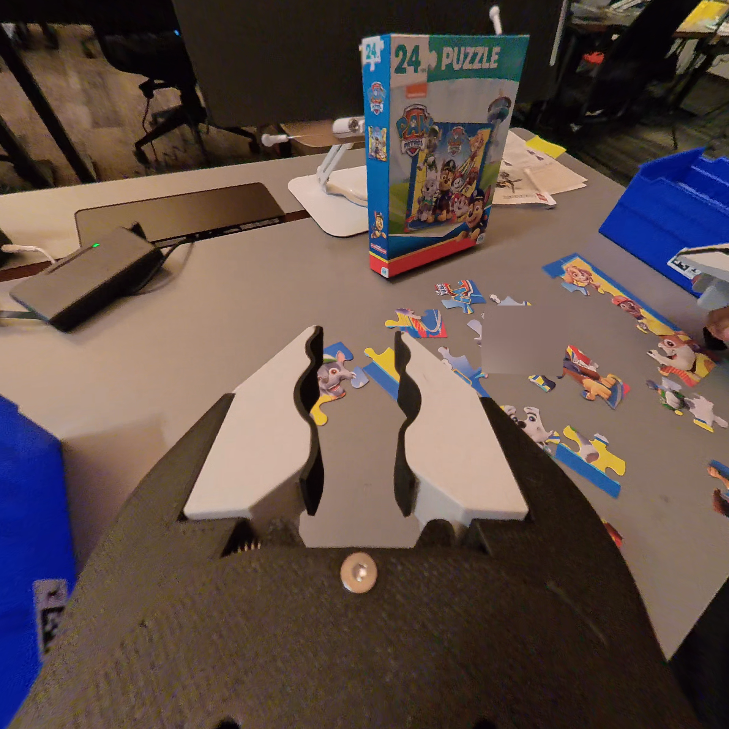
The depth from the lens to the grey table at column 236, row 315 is 0.343 m.
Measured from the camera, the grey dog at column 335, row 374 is 0.316 m away.
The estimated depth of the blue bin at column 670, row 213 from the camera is 0.440 m.
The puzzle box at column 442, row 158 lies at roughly 0.336 m from the camera.
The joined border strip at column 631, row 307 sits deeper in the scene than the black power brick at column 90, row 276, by 0.115 m.
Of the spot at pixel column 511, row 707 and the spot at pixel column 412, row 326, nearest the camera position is the spot at pixel column 511, row 707.
